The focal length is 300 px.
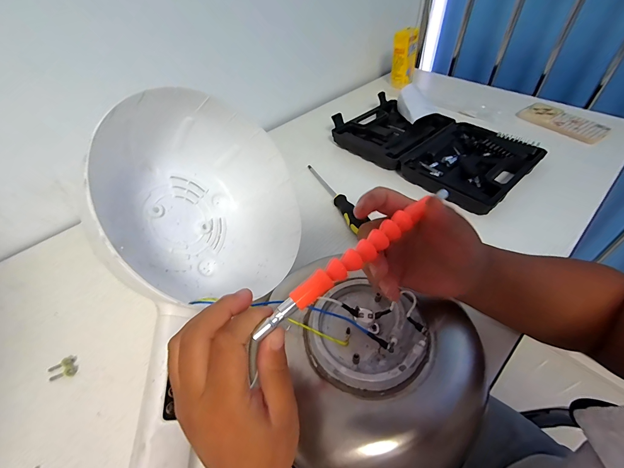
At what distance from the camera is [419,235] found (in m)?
0.243

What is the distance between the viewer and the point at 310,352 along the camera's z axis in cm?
26.7

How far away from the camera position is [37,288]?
428 millimetres

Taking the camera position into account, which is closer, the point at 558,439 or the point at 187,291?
the point at 187,291

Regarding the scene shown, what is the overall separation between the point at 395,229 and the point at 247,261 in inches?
10.80

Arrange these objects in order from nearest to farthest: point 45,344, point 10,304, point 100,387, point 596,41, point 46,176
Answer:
point 100,387, point 45,344, point 10,304, point 46,176, point 596,41

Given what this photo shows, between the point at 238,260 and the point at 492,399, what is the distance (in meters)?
0.451

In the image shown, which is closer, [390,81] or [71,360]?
[71,360]

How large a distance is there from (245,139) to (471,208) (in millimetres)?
361

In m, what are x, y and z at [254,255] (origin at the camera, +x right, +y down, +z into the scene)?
(-0.084, 0.032, 0.440)

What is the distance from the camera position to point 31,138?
1.416 ft

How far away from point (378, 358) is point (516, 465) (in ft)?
0.964

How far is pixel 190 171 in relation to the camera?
0.429 metres

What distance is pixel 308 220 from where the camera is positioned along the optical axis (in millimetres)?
500

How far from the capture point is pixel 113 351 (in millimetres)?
358

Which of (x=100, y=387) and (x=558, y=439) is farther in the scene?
(x=558, y=439)

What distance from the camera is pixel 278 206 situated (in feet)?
1.459

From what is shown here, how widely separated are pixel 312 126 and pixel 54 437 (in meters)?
0.668

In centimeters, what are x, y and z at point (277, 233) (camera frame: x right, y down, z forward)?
(-5.0, -0.1, 43.9)

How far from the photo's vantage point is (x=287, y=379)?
18.7cm

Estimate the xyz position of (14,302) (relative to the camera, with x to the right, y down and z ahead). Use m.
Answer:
(-0.408, 0.095, 0.414)

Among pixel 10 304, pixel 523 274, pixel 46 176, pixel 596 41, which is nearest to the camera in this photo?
pixel 523 274

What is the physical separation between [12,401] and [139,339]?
12.8 centimetres
